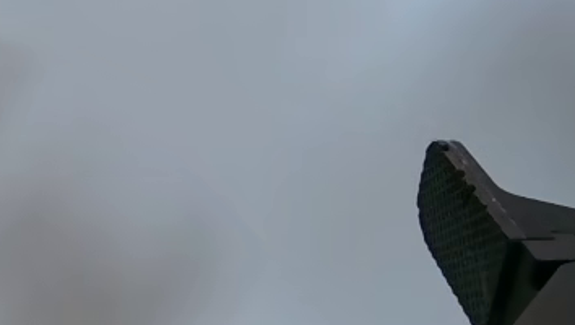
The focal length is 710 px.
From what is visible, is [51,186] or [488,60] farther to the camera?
[488,60]

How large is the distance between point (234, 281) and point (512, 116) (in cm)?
21.8

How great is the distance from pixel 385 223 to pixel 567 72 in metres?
0.172

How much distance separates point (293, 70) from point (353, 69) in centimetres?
4.0

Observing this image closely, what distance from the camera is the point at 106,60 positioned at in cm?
41.8

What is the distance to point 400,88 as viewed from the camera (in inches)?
18.87

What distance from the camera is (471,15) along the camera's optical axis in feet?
1.658

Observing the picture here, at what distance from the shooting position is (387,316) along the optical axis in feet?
1.473

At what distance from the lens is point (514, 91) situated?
1.658 feet

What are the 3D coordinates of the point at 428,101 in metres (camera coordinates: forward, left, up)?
(0.484, -0.087, 0.040)

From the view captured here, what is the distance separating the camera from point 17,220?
384mm

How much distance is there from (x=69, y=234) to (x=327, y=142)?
170 mm

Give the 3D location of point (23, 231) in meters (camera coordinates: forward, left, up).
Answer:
(0.384, 0.150, -0.040)

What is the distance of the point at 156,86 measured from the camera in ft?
1.396

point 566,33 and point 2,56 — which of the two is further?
point 566,33

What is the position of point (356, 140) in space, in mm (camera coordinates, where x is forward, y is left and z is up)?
(463, -41, 14)

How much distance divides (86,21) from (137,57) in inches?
1.51

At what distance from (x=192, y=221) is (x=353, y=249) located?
0.100 m

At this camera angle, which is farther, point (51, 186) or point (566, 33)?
point (566, 33)

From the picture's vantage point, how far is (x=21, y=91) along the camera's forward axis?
0.397 metres

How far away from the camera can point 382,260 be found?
0.454 metres
